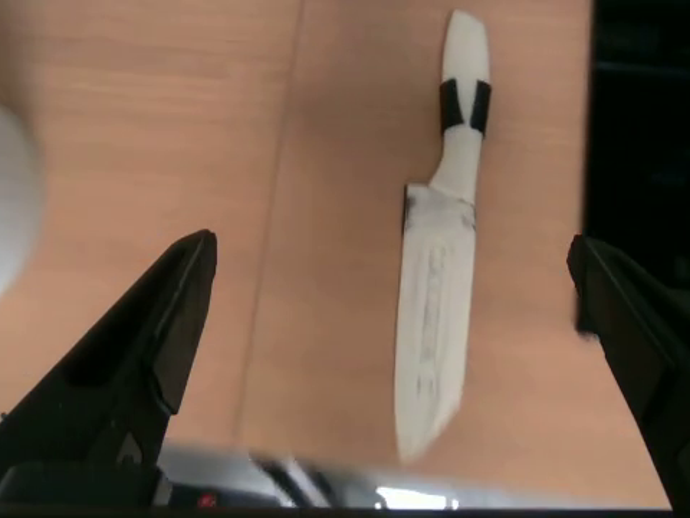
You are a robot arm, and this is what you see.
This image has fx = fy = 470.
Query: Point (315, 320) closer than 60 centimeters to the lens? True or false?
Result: True.
